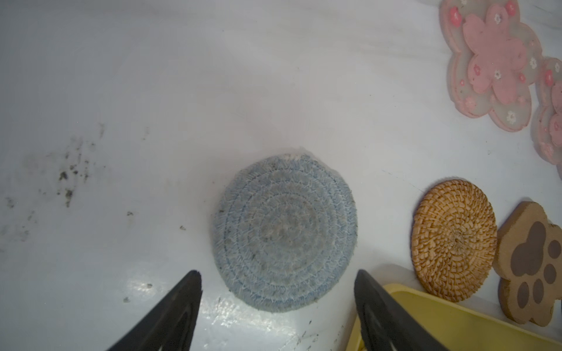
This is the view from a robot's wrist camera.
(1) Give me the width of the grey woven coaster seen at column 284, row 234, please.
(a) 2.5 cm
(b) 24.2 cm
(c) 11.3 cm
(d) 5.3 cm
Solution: c
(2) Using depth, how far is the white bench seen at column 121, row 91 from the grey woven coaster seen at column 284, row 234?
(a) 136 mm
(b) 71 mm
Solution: a
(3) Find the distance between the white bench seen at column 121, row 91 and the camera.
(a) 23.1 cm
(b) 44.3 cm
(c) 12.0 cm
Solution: c
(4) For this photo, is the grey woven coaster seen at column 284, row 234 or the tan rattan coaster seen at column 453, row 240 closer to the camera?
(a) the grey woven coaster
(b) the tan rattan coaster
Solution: a
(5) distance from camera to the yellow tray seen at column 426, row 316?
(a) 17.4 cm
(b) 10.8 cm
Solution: a
